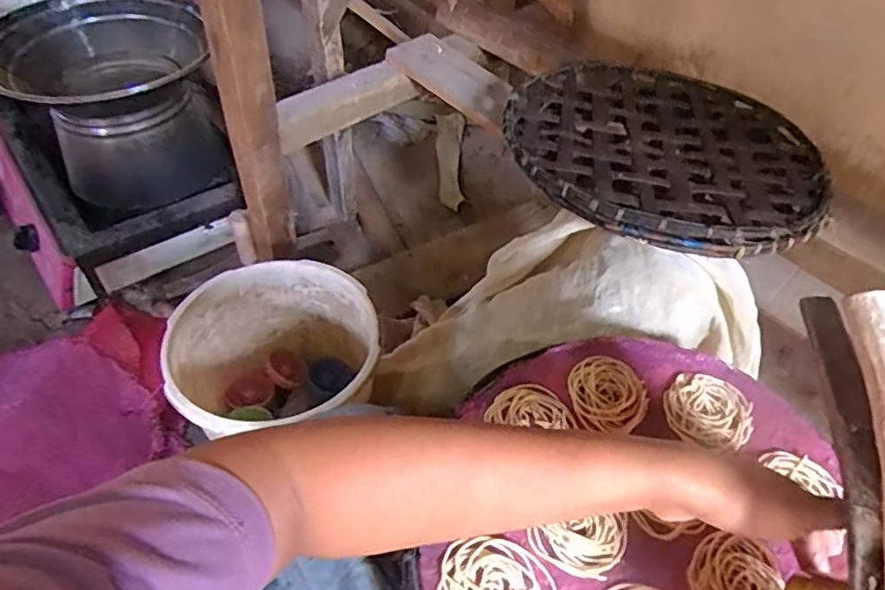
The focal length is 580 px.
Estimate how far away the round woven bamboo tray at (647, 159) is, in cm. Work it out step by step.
Endpoints: (501, 117), (832, 199)
Physical size ≈ 38.5 cm
Apparent size = √((832 − 501)² + (199 − 117)²) = 341 px
Depth = focal length × physical size ÷ apparent size = 580 × 38.5 ÷ 341 = 65.5 cm
